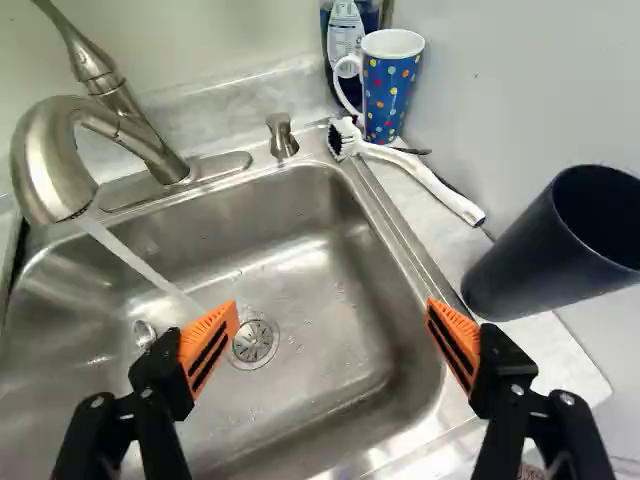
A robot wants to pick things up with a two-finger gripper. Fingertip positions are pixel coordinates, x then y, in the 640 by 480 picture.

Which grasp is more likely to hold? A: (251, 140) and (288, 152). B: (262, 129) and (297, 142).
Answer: B

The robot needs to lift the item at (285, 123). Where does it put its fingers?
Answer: [[266, 141], [298, 129]]

